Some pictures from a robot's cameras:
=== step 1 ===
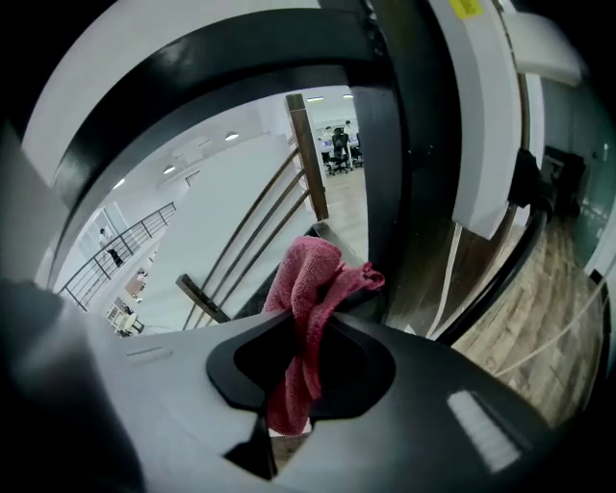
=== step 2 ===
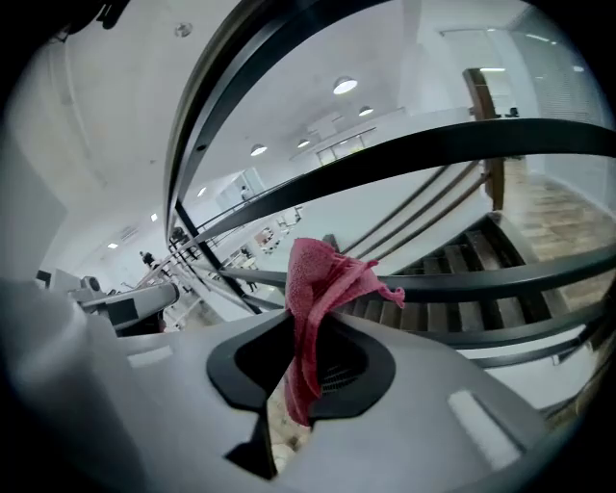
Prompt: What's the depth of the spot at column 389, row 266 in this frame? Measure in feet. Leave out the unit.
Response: 5.6

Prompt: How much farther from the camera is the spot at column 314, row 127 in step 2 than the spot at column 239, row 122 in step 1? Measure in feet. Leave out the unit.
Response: 2.1

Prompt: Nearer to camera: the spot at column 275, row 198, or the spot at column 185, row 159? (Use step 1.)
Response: spot at column 275, row 198

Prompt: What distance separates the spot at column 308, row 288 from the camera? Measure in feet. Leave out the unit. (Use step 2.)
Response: 0.3

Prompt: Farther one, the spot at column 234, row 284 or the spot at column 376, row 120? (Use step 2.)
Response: spot at column 376, row 120

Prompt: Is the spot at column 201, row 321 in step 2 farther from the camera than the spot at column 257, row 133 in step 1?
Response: no

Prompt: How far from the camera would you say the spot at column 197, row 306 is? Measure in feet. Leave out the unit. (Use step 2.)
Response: 5.1

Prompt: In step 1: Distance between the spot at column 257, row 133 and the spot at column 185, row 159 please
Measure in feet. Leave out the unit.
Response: 9.1

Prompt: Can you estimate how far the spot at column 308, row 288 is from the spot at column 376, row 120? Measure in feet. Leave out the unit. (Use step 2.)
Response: 23.3

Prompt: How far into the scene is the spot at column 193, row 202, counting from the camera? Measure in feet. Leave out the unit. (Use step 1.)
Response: 4.0

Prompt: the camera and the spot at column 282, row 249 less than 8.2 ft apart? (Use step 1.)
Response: yes

